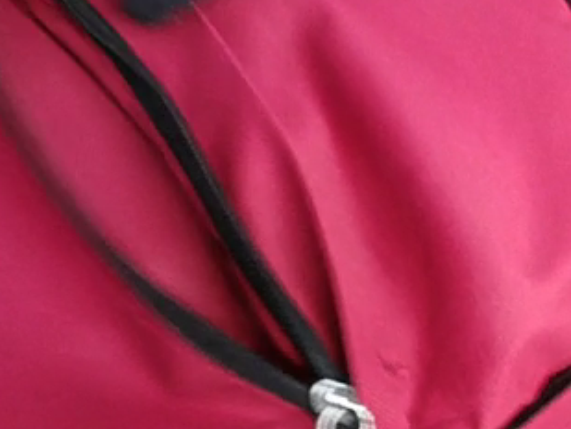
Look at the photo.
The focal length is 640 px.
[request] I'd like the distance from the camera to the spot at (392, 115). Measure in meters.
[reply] 0.196
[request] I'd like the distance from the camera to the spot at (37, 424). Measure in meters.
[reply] 0.138
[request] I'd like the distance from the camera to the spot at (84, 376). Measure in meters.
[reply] 0.150
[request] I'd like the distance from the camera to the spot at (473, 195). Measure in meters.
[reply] 0.192
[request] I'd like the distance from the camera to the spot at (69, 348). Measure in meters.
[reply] 0.151
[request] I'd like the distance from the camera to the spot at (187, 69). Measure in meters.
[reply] 0.177
